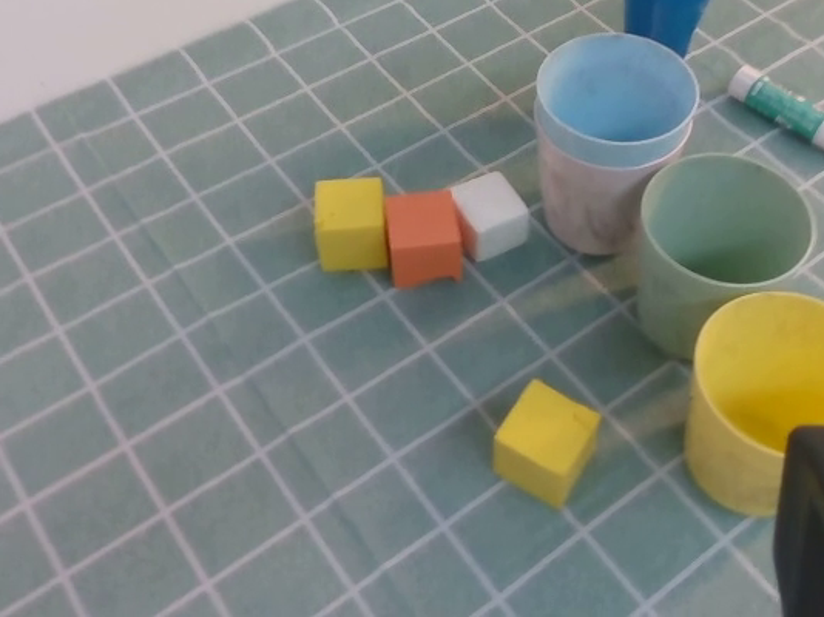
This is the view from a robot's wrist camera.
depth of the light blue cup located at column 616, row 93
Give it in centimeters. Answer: Estimated at 48.5 cm.
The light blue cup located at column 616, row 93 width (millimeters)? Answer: Maybe 77 mm.
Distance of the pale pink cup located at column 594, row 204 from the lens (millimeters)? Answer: The depth is 463 mm.
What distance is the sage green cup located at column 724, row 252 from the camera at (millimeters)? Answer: About 486 mm from the camera.
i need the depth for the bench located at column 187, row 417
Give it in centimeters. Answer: Roughly 44.9 cm.
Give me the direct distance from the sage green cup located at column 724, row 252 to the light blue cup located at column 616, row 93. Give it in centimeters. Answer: Just about 9.9 cm.
